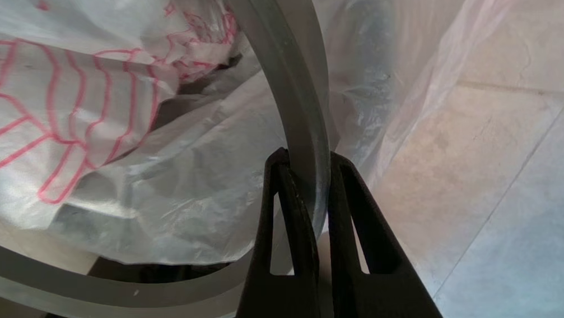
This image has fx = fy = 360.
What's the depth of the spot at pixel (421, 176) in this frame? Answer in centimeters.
Its depth is about 50.2 centimeters.
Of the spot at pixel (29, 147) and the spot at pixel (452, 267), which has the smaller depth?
The closer one is the spot at pixel (29, 147).
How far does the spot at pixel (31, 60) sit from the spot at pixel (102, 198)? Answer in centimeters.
Best guess: 7.7 centimeters.
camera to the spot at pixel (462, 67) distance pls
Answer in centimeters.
That's 39.2 centimeters.
